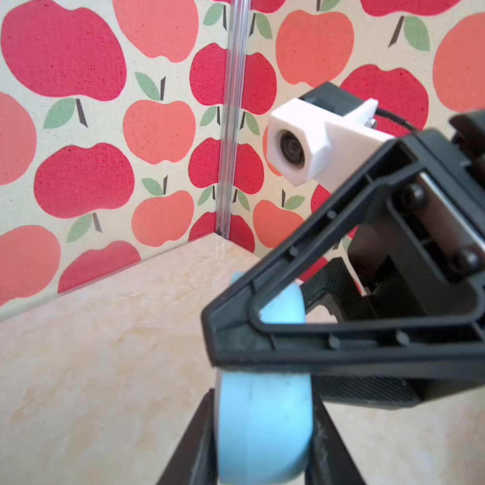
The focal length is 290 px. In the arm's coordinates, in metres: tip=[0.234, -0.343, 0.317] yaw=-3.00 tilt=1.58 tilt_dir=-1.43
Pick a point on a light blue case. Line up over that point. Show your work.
Light blue case: pixel (264, 433)
Going straight down, the gripper lands at: (260, 403)
Offset right in the image ~ -0.001 m
Offset up in the image ~ -0.017 m
Image right, in the arm's axes = (cos(yaw), sin(yaw)) = (cos(-3.00), sin(-3.00)) = (-0.990, -0.141)
Image up, in the arm's axes = (-sin(yaw), cos(yaw)) = (0.141, -0.990)
Move = offset right * image right + offset up * image up = -0.001 * (-0.990, -0.141) + (-0.017) * (0.141, -0.990) = (-0.001, 0.017) m
Goal = tip + move = (0.234, -0.343) + (-0.001, 0.017) = (0.233, -0.326) m
Distance to move = sqrt((-0.001)**2 + 0.017**2) = 0.017 m
Lined up before the move (within 0.02 m)? 0.017 < 0.02, so yes
